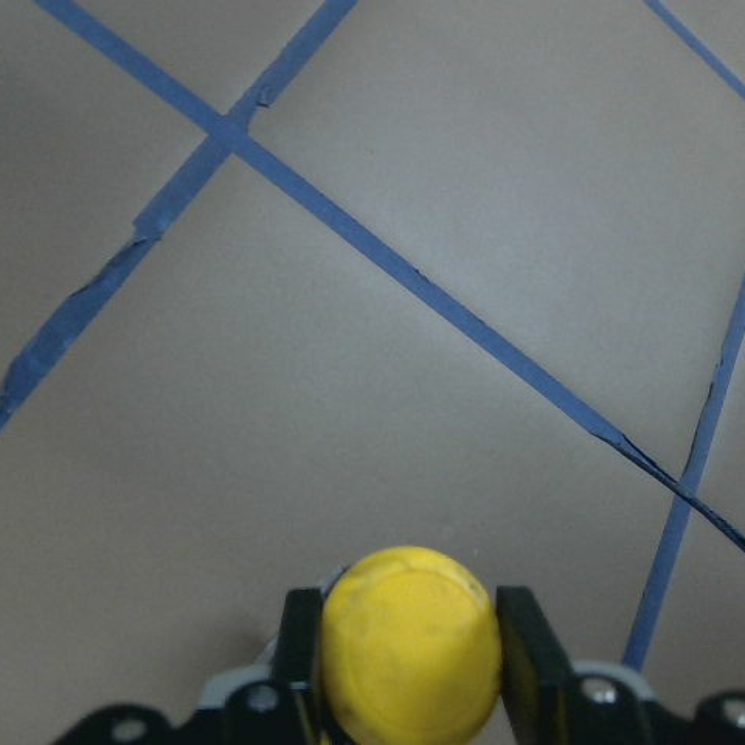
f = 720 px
[request] Give the pixel coordinates of a yellow cap.
[reply] (410,652)
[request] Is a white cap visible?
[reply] no
